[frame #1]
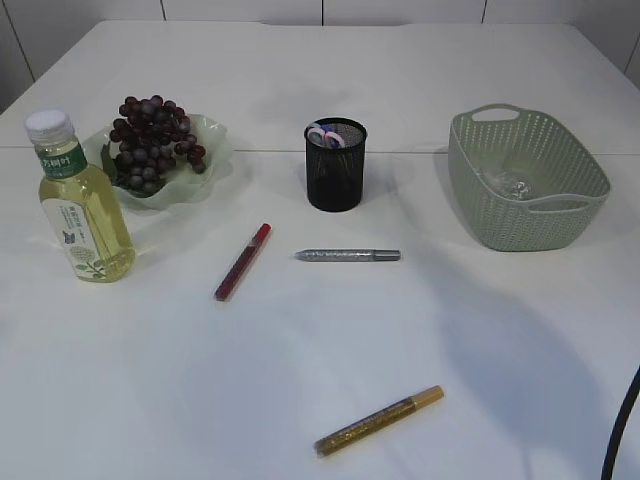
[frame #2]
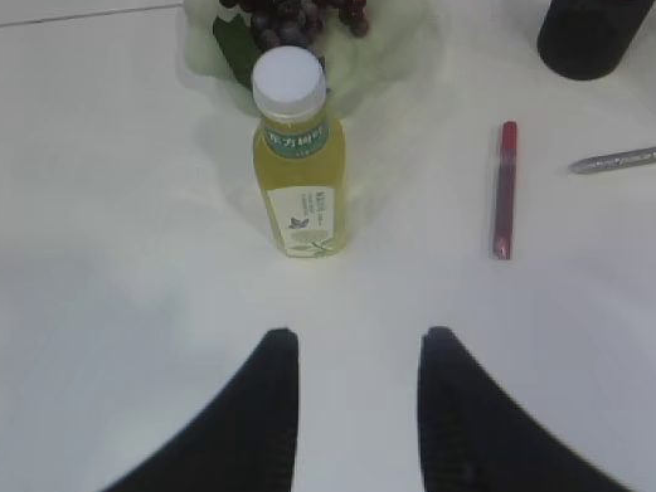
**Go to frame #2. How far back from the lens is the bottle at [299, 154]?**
approximately 37.6 cm

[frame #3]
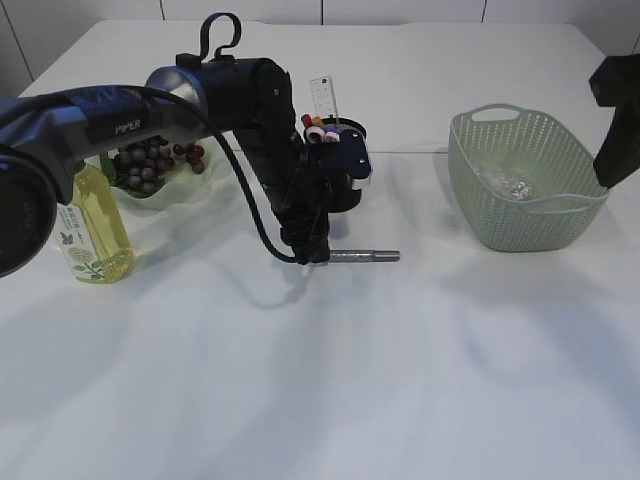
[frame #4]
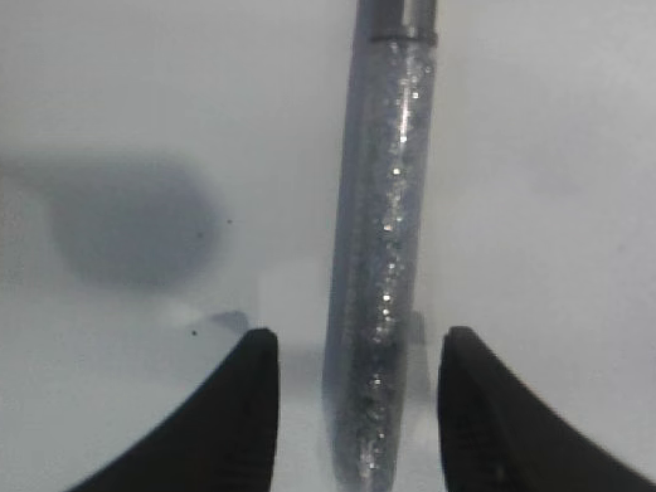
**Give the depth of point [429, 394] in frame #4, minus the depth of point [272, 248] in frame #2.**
-37.7 cm

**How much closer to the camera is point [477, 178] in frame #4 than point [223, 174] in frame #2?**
41.2 cm

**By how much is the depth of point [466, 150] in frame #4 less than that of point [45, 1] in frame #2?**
49.7 cm

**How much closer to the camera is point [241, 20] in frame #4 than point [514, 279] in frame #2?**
36.3 cm

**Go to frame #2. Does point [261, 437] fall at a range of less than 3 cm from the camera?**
no

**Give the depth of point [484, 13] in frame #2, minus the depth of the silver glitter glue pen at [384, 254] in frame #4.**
47.5 cm

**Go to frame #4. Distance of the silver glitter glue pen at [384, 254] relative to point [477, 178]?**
approximately 2.6 cm

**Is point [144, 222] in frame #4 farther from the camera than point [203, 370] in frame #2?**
no

